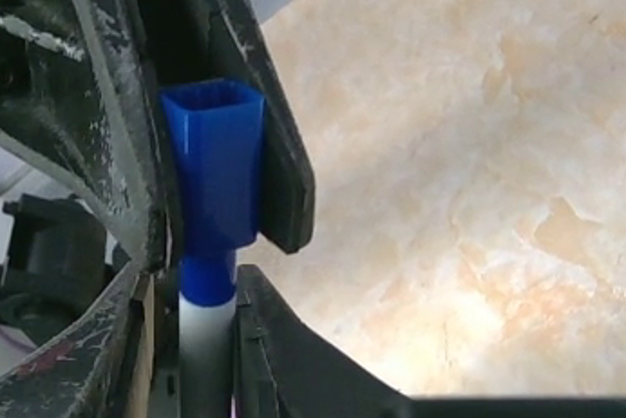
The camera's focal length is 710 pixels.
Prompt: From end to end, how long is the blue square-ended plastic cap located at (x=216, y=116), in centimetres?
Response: About 2.4 cm.

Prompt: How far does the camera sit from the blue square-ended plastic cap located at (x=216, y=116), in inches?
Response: About 3.7 in.

